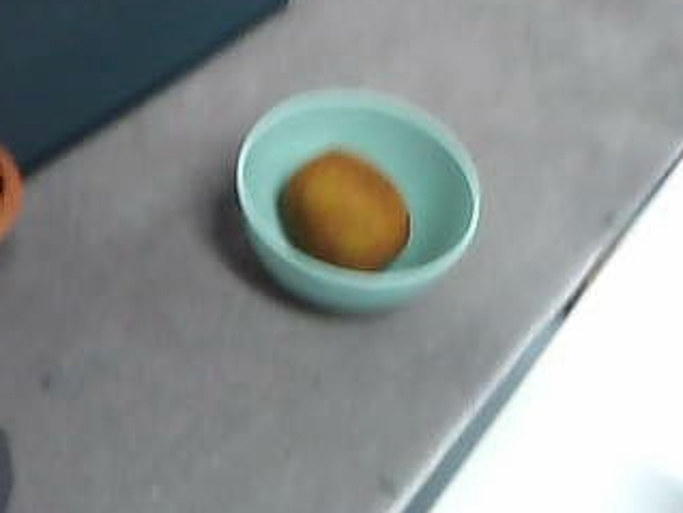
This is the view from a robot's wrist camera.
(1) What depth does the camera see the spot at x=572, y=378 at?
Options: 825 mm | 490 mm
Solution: 490 mm
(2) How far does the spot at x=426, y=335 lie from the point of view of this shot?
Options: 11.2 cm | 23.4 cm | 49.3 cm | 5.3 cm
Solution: 49.3 cm
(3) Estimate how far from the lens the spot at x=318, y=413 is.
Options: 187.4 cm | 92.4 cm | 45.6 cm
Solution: 45.6 cm
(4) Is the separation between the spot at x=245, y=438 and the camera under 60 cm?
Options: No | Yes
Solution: Yes
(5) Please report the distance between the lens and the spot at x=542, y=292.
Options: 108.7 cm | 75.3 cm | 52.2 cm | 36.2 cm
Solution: 52.2 cm
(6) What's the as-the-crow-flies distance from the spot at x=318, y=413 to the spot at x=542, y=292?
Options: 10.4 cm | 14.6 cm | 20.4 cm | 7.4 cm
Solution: 14.6 cm
